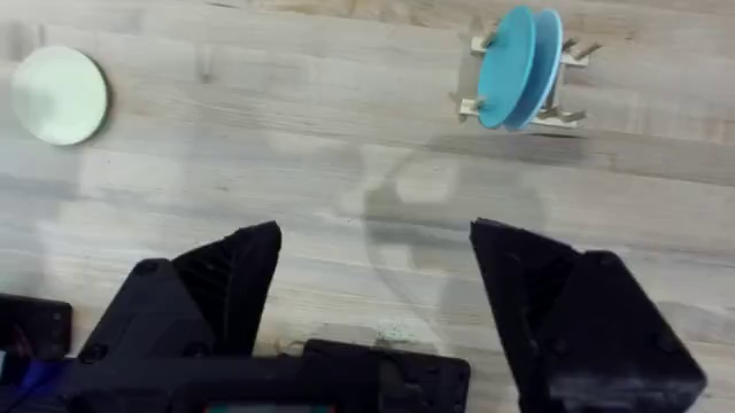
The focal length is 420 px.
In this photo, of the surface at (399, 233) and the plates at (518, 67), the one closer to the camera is the plates at (518, 67).
